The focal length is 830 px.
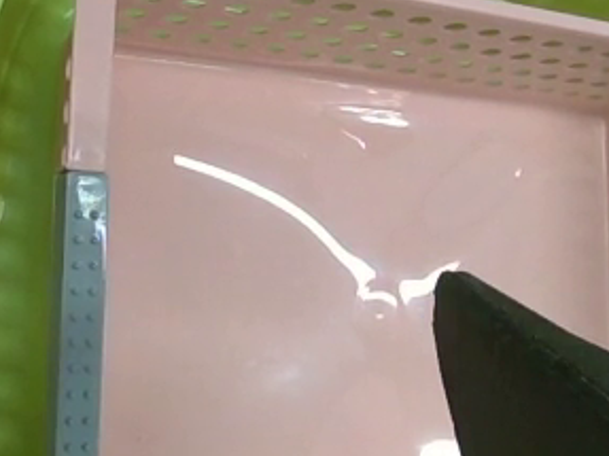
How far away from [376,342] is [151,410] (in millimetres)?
99

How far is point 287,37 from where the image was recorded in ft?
0.948

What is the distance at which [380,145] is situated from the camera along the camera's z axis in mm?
355

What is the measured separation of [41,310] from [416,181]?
169 millimetres

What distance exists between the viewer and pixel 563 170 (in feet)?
1.328

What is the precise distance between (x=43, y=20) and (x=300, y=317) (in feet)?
0.486

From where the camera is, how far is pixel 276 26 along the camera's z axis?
0.279 m

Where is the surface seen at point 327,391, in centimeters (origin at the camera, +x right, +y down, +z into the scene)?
(0.8, 6.4, 33.5)

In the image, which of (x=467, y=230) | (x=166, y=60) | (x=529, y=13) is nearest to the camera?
(x=529, y=13)

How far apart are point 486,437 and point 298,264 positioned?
0.209 m

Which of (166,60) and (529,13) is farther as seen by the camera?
(166,60)

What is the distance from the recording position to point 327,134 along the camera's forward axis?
1.122 ft

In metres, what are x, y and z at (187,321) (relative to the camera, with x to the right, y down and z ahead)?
(-0.044, 0.034, 0.307)

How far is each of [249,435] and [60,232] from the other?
142mm

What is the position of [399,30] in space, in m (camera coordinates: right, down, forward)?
(0.032, -0.068, 0.288)

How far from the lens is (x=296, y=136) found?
13.19 inches

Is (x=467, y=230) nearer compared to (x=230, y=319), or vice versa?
(x=230, y=319)

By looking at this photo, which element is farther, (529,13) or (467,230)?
(467,230)

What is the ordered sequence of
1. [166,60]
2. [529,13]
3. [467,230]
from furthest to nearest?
[467,230], [166,60], [529,13]

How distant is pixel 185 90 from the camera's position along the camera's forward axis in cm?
31.2

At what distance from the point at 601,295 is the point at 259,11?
0.238 metres

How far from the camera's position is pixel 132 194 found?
0.299 metres

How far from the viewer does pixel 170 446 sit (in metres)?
0.301
